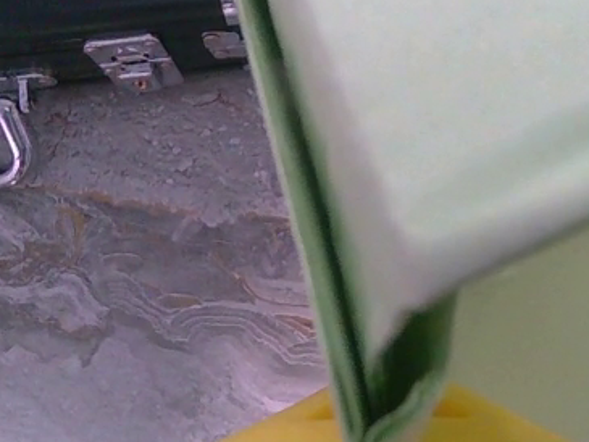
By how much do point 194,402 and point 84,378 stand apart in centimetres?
4.4

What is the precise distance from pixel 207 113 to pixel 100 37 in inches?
2.34

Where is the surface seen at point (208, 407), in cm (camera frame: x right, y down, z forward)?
(-3.2, 7.1, 25.4)

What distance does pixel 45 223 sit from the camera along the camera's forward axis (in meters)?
0.272

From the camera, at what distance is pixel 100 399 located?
0.847ft

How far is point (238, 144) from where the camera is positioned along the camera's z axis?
0.271 m

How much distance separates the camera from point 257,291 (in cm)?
26.0

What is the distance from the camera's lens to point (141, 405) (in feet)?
0.840

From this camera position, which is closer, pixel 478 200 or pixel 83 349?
pixel 478 200

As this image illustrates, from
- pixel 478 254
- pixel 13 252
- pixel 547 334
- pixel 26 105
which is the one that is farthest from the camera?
pixel 13 252

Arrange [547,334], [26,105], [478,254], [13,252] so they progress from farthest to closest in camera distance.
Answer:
[13,252], [26,105], [547,334], [478,254]

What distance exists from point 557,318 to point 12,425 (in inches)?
8.51

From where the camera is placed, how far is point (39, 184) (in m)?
0.275

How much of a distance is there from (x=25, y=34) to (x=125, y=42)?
3.2cm

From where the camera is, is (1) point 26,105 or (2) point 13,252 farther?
(2) point 13,252

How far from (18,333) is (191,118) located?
0.108m

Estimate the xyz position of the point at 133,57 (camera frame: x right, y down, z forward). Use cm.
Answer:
(-5.9, -6.1, 23.9)

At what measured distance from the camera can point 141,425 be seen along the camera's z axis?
25.5cm

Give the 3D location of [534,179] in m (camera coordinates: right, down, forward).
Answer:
(0.018, -0.003, 0.046)

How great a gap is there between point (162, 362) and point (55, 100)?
0.120m

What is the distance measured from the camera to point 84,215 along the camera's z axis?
0.271 m

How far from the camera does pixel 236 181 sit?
0.268 meters
